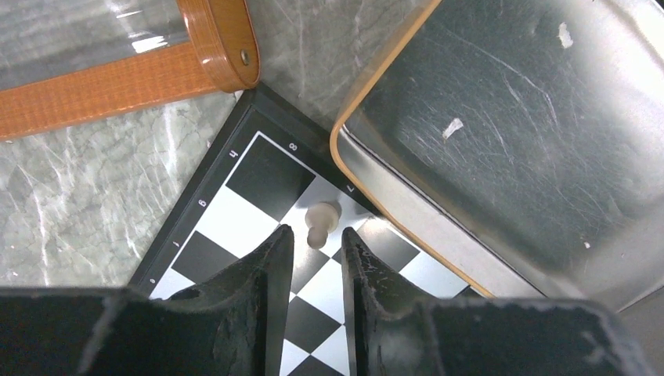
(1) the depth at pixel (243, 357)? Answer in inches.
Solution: I'd estimate 2.6 in.
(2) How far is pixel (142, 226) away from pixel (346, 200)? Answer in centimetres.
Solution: About 12.4 cm.
